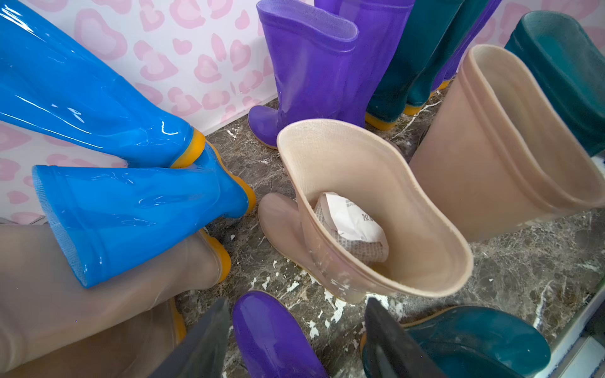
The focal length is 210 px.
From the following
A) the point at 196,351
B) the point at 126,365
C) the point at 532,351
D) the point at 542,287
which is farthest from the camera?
the point at 542,287

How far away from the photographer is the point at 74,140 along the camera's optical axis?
31.5 centimetres

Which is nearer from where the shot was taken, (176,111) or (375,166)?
(375,166)

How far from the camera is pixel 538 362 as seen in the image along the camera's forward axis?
0.263 metres

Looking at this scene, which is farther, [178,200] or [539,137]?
[178,200]

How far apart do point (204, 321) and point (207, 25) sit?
550 mm

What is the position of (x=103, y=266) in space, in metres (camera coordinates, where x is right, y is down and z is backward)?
(-0.187, 0.071, -0.206)

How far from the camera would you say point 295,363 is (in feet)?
0.889

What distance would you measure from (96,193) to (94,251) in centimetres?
8.5

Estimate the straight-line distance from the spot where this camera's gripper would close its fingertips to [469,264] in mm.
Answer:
102

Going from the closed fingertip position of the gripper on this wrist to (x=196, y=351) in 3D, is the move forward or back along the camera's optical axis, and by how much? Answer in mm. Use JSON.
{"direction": "back", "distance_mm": 29}

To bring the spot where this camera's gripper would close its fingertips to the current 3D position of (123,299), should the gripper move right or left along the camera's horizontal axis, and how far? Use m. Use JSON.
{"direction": "left", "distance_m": 0.170}

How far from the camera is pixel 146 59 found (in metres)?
0.430

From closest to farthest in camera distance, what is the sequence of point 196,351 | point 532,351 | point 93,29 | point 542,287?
point 196,351
point 532,351
point 542,287
point 93,29

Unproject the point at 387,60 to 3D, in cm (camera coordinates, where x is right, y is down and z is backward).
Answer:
(15.5, -20.2, -35.5)

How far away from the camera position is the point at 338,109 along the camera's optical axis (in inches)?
14.33

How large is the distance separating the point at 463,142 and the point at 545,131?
53 mm

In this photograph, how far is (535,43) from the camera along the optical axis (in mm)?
209

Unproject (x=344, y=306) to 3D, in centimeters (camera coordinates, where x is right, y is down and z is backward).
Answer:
(8.2, 18.4, -35.1)

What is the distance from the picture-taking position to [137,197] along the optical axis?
0.279 meters

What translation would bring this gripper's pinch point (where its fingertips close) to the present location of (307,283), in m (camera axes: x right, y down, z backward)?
(0.020, 0.106, -0.278)

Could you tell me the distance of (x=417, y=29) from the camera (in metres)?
0.338

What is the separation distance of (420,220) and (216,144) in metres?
0.516

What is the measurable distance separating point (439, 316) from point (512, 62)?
30.3 cm

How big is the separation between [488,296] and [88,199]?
0.579 metres

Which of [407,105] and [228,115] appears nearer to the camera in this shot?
[407,105]

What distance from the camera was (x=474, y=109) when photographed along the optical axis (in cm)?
18.9
